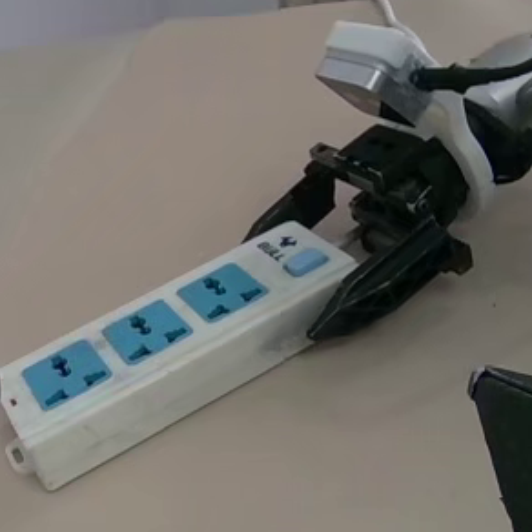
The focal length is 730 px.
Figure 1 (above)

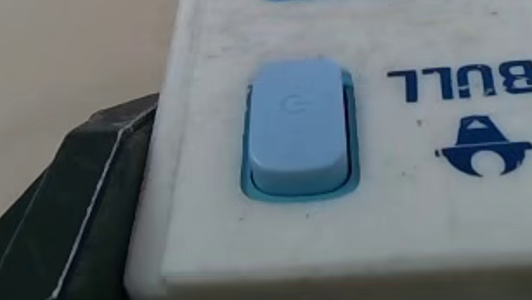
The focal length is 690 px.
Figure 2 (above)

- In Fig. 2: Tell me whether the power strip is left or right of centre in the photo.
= right
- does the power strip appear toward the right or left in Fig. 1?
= left
